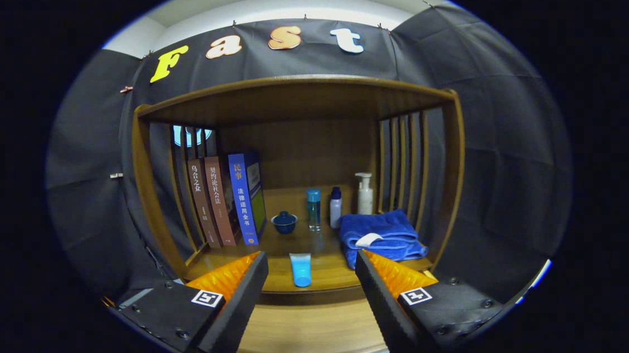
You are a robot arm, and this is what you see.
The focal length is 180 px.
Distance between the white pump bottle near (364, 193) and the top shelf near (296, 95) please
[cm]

~35.2 centimetres.

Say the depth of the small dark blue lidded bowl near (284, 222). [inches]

~18.8 inches.

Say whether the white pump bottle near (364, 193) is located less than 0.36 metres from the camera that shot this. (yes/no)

No.

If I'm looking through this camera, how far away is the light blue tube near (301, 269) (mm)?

~314 millimetres.

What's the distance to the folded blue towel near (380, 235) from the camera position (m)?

~0.339 metres.

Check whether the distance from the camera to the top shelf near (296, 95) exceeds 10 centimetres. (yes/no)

Yes.

